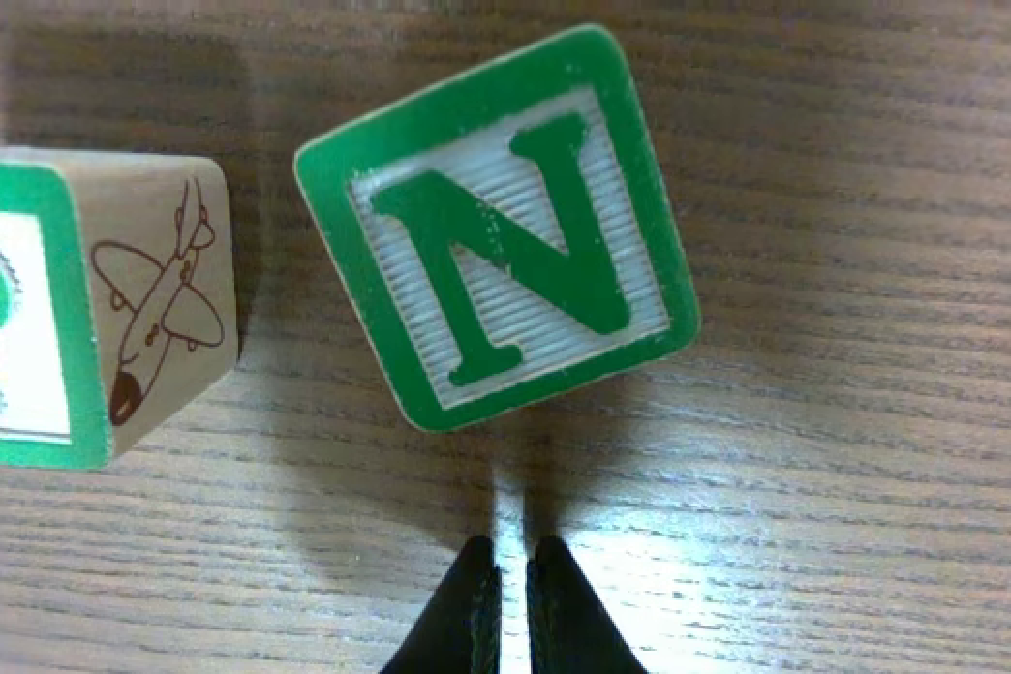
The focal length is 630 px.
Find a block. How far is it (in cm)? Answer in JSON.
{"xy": [485, 190], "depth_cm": 5.5}
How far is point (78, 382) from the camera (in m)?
0.06
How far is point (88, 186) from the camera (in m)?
0.06
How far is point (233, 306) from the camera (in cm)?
8.9
